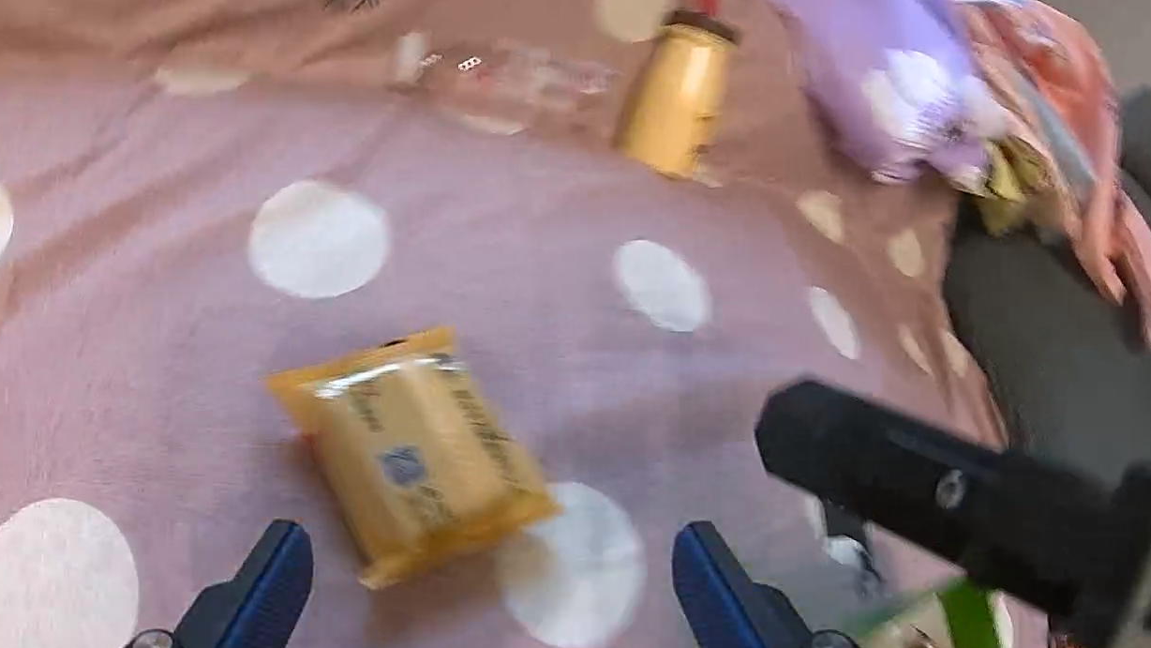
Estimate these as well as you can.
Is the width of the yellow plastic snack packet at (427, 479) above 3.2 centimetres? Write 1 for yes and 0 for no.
1
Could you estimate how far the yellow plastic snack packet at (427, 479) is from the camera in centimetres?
19.5 centimetres.
